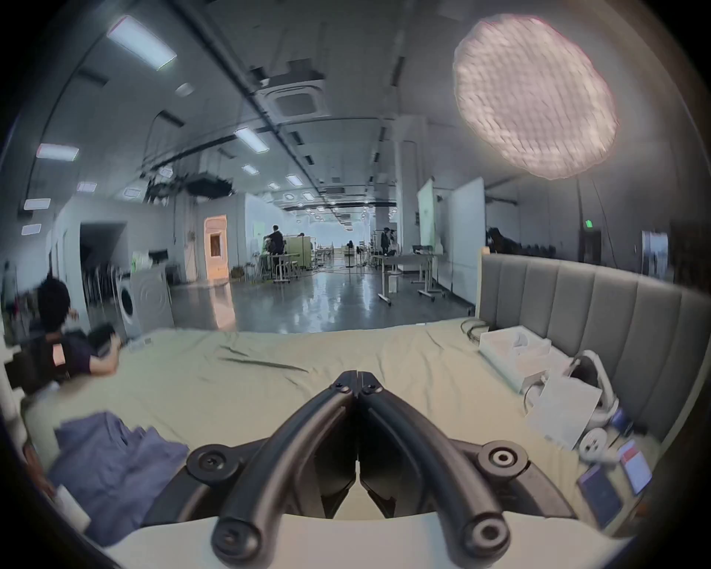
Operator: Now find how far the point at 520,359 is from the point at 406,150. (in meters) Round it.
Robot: ~6.56 m.
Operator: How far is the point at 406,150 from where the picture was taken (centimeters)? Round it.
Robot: ~538 cm.
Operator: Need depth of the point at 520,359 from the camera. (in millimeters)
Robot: ~485 mm.
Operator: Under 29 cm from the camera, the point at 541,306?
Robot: No.
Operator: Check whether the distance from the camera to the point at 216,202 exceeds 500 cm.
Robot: Yes.
